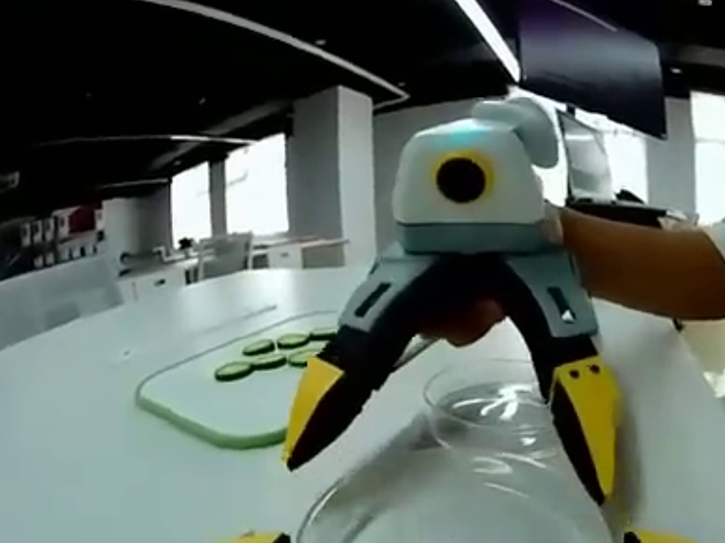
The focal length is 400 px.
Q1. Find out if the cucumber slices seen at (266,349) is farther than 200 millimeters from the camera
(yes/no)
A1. Yes.

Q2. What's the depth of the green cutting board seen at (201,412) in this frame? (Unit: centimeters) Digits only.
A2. 24.7

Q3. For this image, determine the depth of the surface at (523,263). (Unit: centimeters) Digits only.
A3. 18.6

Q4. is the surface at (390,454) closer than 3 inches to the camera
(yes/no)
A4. No.

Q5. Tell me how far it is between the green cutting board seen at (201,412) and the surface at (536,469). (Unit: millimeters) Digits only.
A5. 216

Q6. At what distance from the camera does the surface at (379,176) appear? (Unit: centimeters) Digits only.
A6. 569.1

